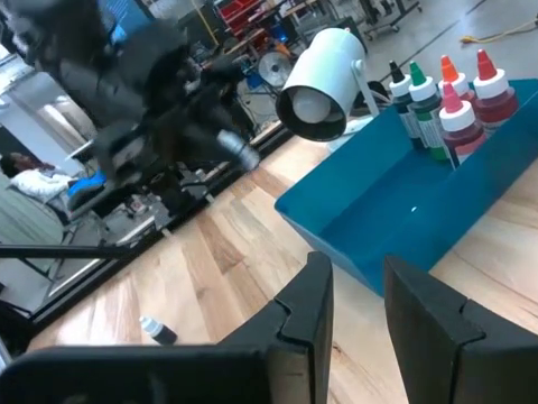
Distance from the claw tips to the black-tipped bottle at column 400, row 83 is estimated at 371mm.
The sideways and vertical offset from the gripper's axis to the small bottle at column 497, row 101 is 146mm right and 28mm up.
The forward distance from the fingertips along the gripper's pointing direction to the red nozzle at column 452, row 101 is 225mm.
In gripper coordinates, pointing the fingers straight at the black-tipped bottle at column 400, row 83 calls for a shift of 81mm right and 39mm up.
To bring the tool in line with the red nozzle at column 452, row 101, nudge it right.
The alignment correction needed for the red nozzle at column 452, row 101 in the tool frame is 99mm right and 29mm up.
